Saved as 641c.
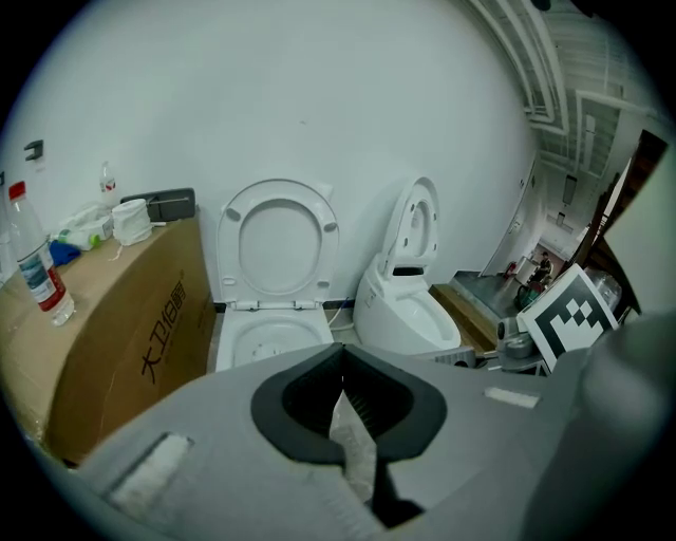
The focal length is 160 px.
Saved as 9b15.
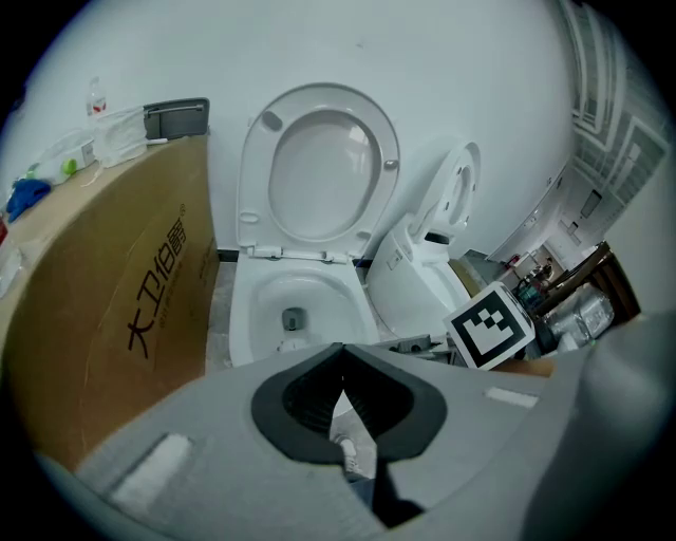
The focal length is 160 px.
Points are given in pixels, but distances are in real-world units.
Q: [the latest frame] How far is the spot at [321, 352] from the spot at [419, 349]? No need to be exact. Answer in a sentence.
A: As the crow flies, the spot at [321, 352] to the spot at [419, 349] is 150 mm.
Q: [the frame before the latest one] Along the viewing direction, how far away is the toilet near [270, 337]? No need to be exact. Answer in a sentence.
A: The range from the camera to the toilet near [270, 337] is 541 mm.
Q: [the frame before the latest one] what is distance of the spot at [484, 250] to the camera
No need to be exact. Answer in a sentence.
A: The estimated depth of the spot at [484, 250] from the camera is 1663 mm.
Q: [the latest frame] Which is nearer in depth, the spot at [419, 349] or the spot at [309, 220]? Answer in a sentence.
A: When the spot at [419, 349] and the spot at [309, 220] are compared by distance to the camera, the closer is the spot at [419, 349].
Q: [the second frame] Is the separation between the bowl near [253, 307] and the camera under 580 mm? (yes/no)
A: Yes.
